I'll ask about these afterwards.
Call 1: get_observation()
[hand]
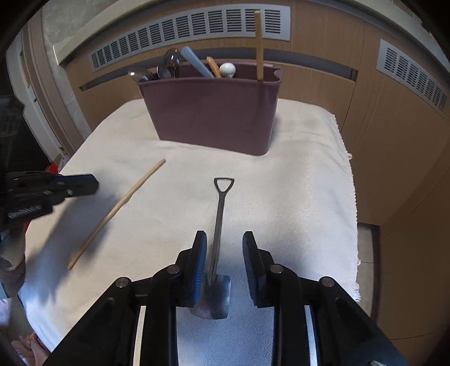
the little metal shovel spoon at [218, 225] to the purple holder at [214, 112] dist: 0.13 meters
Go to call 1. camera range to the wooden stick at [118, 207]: 0.19 meters
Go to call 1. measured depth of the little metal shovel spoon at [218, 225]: 0.17 meters
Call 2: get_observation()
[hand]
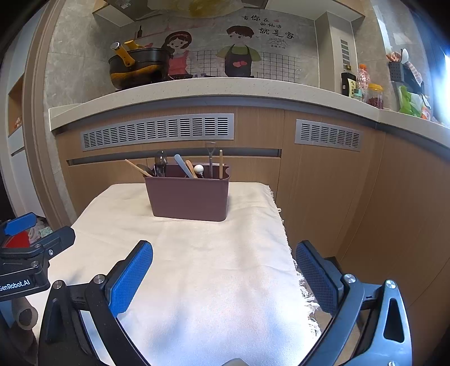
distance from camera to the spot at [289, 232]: 0.66 meters
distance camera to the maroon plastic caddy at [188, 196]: 0.36 meters
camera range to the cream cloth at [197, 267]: 0.27 meters
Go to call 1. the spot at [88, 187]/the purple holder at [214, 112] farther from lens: The purple holder at [214, 112]
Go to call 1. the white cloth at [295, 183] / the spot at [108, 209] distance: 0.24 meters
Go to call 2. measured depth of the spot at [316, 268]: 0.08 meters
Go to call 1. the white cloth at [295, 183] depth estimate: 0.19 meters
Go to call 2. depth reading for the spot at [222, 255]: 0.29 meters
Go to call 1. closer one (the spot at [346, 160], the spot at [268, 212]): The spot at [268, 212]
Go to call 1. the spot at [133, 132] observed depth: 0.30 meters
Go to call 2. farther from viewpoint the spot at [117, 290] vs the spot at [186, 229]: The spot at [186, 229]
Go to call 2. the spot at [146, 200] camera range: 0.46 meters
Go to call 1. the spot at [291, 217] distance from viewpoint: 0.16 meters
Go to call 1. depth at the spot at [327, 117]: 0.27 meters
